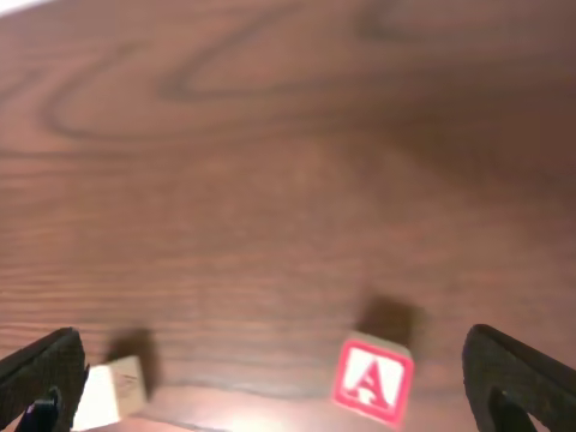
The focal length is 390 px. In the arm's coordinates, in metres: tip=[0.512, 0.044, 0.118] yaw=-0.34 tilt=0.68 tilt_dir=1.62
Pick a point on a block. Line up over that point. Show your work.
Block: at (376, 366)
Going straight down, the gripper lands at: (335, 320)
Gap right in the image: about 0.022 m
Gap up in the image: about -0.018 m
Image right, in the arm's axes = (cos(yaw), sin(yaw)) = (cos(-0.34), sin(-0.34)) = (0.943, -0.333)
Image up, in the arm's axes = (-sin(yaw), cos(yaw)) = (0.333, 0.943)
Move = gap right * image right + gap up * image up = 0.022 * (0.943, -0.333) + (-0.018) * (0.333, 0.943) = (0.015, -0.024) m
Goal = tip + move = (0.512, 0.044) + (0.015, -0.024) = (0.527, 0.020) m
Distance to move = sqrt(0.015^2 + (-0.024)^2) = 0.028 m
Lined up already (within 0.02 m)? 0.028 >= 0.02, so no
